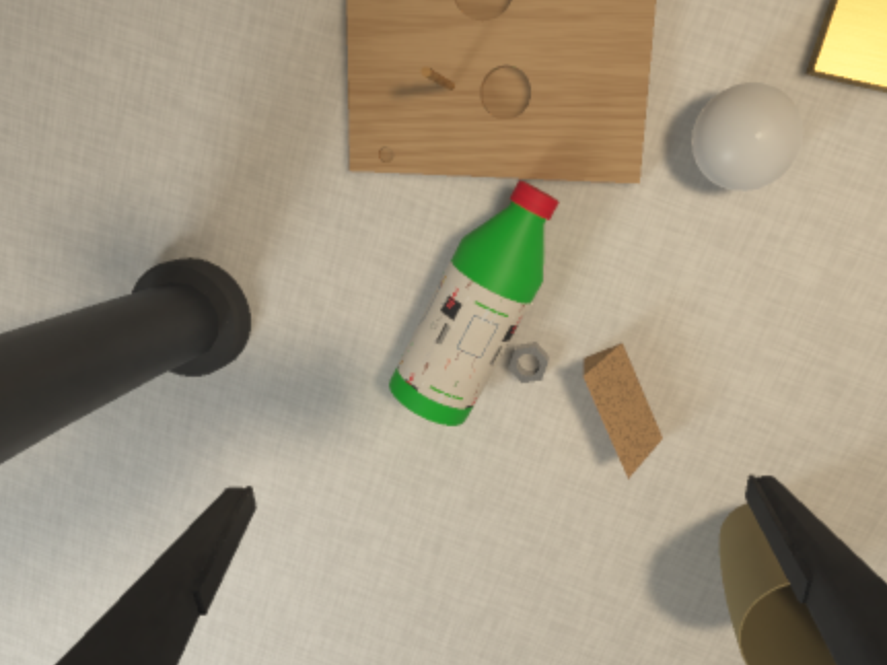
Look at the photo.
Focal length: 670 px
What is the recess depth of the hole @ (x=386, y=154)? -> ~0.4cm
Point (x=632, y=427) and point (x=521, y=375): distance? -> ~8.6cm
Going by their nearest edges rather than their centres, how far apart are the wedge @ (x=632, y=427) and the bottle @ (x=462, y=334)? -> ~5.3cm
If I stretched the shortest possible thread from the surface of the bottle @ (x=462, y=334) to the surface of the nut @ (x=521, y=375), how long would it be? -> ~1.0cm
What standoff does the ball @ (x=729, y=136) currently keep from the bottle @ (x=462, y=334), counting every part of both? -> ~8.7cm
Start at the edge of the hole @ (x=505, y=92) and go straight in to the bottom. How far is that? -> ~0.9cm
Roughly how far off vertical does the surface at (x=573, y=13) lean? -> ~90°
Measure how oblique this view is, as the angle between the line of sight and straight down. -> ~19°
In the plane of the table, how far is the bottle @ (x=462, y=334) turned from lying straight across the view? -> ~63°
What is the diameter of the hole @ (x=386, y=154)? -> ~1.1cm
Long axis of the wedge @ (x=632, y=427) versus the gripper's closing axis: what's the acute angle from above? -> ~67°
